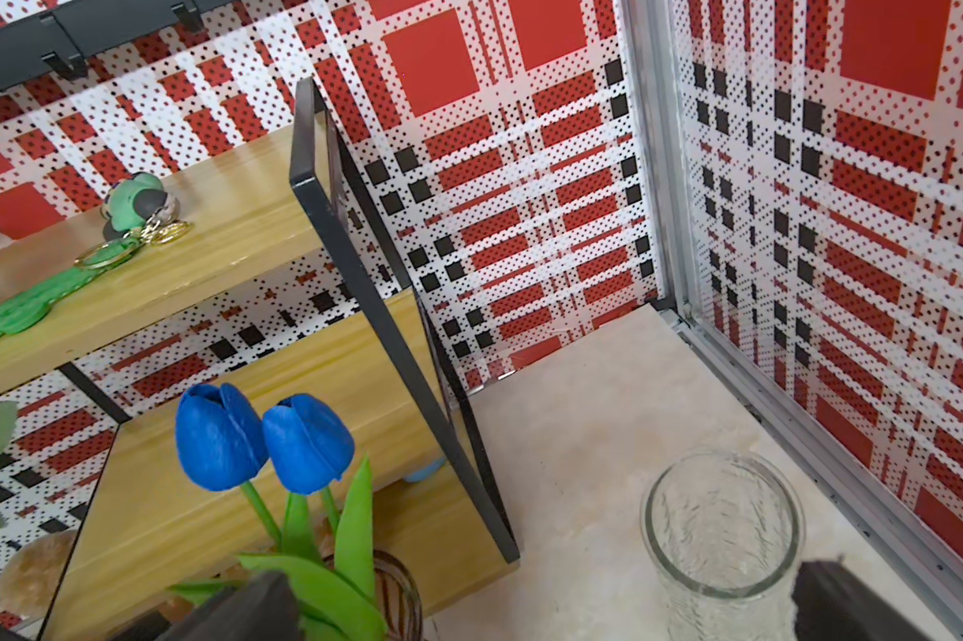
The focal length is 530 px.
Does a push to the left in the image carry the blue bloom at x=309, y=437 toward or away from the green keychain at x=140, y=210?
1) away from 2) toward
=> 2
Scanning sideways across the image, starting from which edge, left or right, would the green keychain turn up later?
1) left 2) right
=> 2
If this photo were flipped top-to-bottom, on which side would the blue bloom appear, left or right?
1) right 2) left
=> 2
